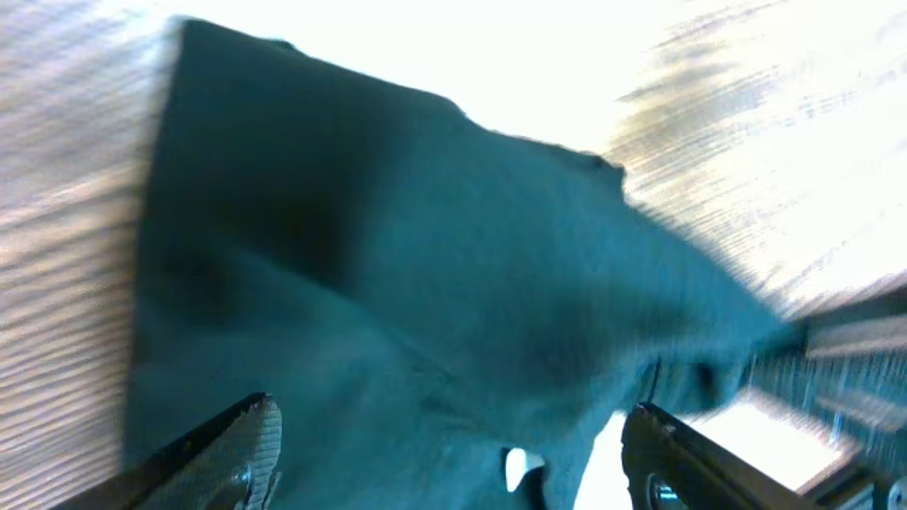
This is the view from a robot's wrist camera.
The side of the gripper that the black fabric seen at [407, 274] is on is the left.
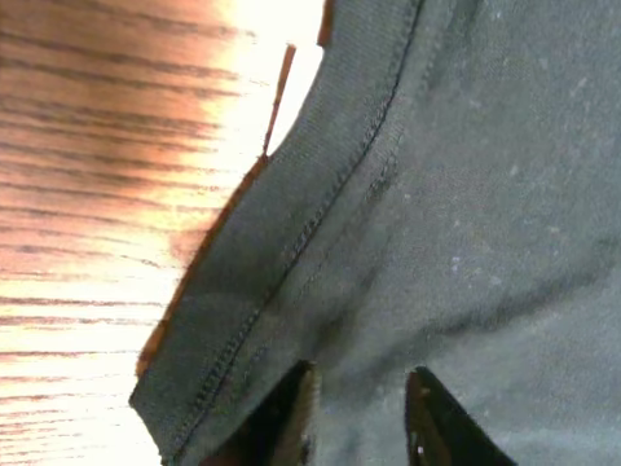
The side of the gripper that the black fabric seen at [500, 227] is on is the right.
